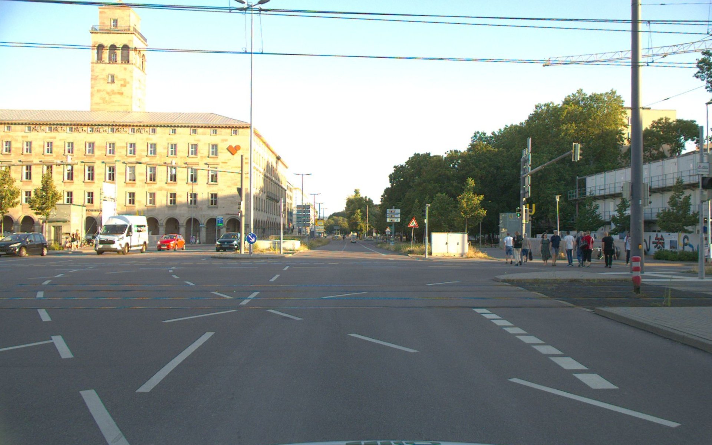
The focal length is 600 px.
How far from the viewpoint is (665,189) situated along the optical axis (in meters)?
55.9

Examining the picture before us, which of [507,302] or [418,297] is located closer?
[507,302]

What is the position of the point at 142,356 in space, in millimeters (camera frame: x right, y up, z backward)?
(-2505, -1507, -6857)

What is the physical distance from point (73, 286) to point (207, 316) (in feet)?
23.4

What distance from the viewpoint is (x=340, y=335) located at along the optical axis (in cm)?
839

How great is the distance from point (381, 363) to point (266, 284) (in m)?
9.80

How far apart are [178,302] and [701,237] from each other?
153 ft

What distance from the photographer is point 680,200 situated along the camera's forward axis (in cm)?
5385

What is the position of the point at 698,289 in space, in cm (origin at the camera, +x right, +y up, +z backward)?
(856, -172, -1524)

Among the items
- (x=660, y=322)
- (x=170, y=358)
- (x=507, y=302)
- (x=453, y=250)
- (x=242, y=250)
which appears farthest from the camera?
(x=453, y=250)

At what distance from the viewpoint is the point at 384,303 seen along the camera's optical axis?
39.2 ft

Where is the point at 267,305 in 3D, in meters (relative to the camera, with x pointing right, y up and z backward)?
(-1.82, -1.60, -11.61)

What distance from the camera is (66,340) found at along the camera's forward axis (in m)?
7.91

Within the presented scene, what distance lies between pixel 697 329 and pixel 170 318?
308 inches

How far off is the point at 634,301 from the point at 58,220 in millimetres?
60167

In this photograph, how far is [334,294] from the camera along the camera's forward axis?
45.1 ft

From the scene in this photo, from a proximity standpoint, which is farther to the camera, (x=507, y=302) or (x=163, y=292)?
(x=163, y=292)

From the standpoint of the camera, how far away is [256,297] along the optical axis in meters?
12.9

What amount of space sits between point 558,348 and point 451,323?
7.19 ft

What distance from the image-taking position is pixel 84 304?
38.2 feet

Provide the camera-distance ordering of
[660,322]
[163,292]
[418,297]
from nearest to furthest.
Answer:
[660,322] → [418,297] → [163,292]

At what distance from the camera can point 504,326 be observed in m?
9.08

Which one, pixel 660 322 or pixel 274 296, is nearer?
pixel 660 322
